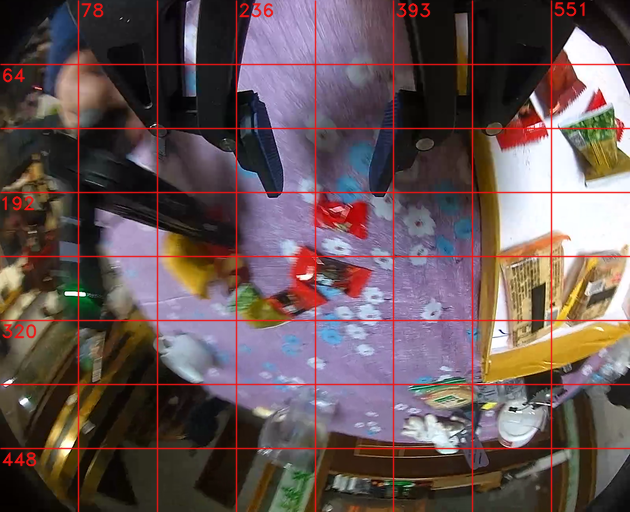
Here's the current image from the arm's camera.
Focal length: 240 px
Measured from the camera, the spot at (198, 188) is 20 centimetres away.
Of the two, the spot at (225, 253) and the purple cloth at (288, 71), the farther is the spot at (225, 253).
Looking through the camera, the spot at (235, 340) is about 34 centimetres away.
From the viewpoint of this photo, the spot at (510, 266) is 14 centimetres away.
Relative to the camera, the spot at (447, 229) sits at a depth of 15 centimetres.
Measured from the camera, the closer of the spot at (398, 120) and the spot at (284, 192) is the spot at (398, 120).
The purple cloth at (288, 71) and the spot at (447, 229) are 15 centimetres apart.
